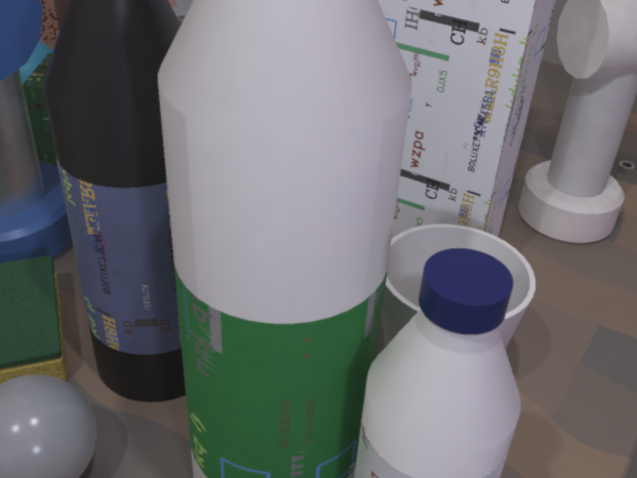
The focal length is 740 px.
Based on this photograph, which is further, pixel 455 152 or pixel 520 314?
pixel 455 152

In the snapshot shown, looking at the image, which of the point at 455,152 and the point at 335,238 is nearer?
the point at 335,238

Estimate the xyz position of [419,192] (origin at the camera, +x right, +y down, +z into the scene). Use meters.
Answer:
(0.065, -0.030, 0.484)

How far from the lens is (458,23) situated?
412 mm

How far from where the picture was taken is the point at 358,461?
12.02 inches

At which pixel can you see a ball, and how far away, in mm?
[40,432], 349 mm

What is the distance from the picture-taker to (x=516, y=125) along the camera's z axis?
0.46 metres

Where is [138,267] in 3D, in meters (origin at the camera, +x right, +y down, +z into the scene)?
(-0.090, 0.014, 0.375)

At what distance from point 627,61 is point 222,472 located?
370 mm

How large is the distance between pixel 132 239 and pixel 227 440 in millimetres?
109

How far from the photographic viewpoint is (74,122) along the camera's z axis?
0.33 m

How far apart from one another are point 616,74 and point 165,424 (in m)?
0.37

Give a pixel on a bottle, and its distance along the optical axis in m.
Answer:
(443, 383), 0.255 m

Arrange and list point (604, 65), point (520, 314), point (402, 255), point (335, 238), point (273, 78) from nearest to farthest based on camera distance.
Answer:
1. point (273, 78)
2. point (335, 238)
3. point (520, 314)
4. point (402, 255)
5. point (604, 65)

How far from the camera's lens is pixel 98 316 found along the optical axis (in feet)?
1.33

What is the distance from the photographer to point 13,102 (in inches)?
18.97

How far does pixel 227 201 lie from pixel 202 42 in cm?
5.1

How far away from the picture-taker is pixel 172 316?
401mm

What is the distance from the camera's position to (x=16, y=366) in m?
0.43
